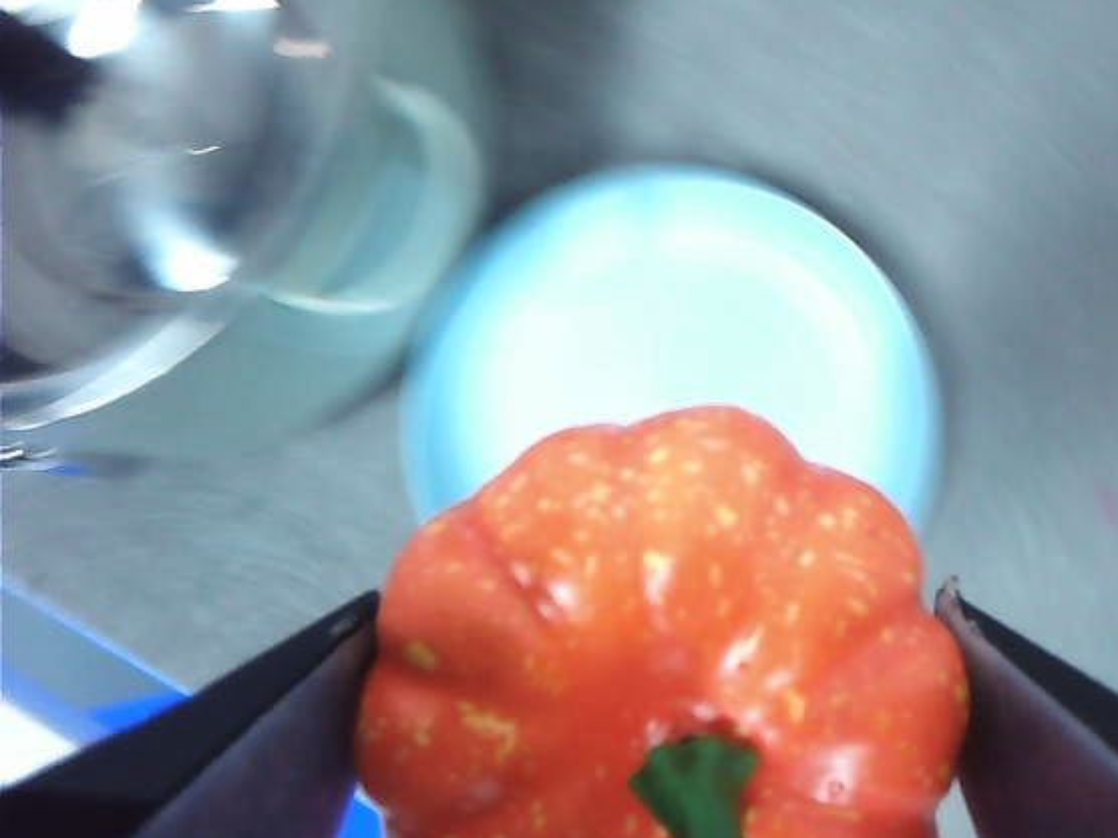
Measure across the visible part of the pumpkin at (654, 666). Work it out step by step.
True size ~ 7.0 cm
Opposite edges: (375, 666), (962, 666)
Apparent size = 962 - 375 = 587 px
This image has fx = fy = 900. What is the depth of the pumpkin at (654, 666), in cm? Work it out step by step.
Distance from the camera = focal length * true size / apparent size = 900 * 7.0 / 587 = 10.7 cm
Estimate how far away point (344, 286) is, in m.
0.271
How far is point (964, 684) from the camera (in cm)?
11.0
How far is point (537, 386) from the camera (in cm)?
37.6
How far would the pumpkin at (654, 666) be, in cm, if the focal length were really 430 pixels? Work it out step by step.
Distance from the camera = focal length * true size / apparent size = 430 * 7.0 / 587 = 5.1 cm
